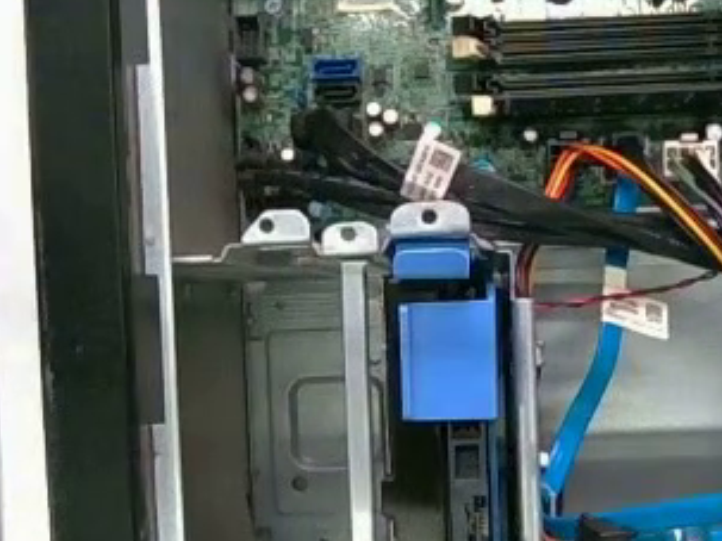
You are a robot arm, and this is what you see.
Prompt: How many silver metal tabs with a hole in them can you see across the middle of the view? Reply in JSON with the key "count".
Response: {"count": 3}

Prompt: How far is pixel <41, 82> from where the picture was taken? [mm]
Response: 204 mm

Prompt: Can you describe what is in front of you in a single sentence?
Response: The inside of an open computer case, with a green circuit board at the top, metal brackets and a bright blue plastic part below it, and several coloured cables on the right.

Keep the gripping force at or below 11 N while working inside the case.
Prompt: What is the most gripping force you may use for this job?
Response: I may use at most 11 N of gripping force.

Prompt: Order pixel <494, 194> and pixel <546, 363> by distance to the camera: which is closest?
Response: Pixel <494, 194>

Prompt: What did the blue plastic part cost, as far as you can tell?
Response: Can't tell from the photo.

Prompt: How far into the scene is the cage wall at pixel <363, 468>, counting from the camera? [mm]
Response: 212 mm

